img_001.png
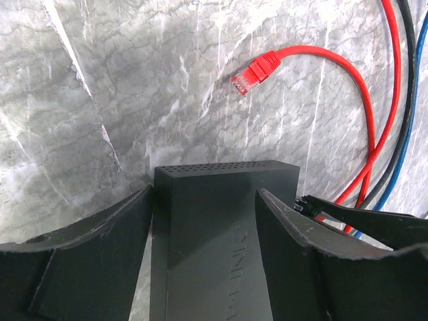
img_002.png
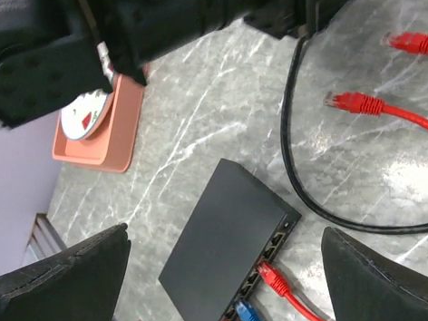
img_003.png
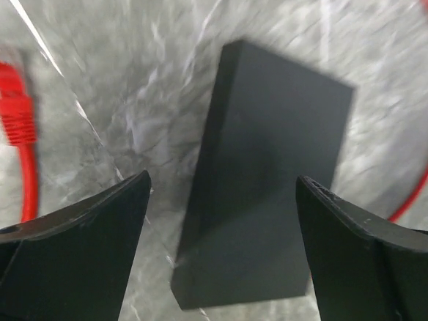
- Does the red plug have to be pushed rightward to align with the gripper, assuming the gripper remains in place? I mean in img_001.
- Nope
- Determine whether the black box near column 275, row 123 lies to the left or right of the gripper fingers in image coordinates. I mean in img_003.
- Right
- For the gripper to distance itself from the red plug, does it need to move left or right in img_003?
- Right
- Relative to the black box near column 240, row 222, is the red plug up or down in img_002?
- Up
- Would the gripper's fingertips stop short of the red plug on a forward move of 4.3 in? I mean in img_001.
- Nope
